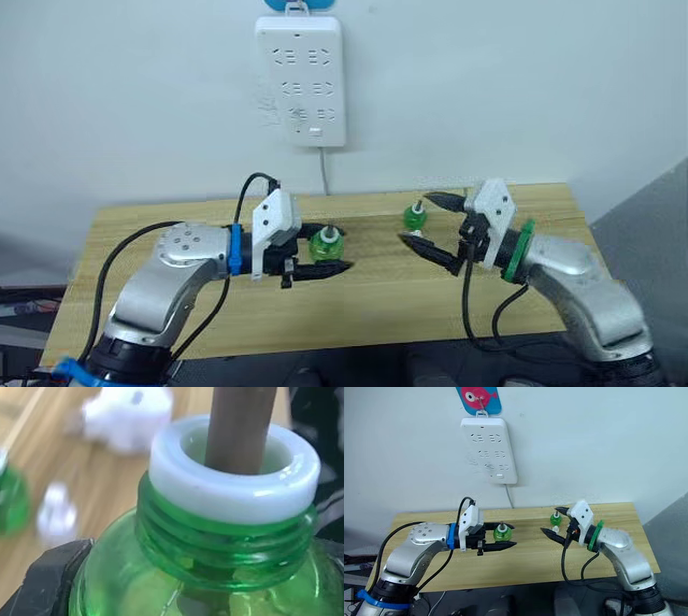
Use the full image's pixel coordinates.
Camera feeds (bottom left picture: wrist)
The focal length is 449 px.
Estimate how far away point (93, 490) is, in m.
0.34
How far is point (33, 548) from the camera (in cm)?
29.8
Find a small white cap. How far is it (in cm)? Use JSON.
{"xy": [56, 509], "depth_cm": 28.2}
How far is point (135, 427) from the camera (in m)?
0.35
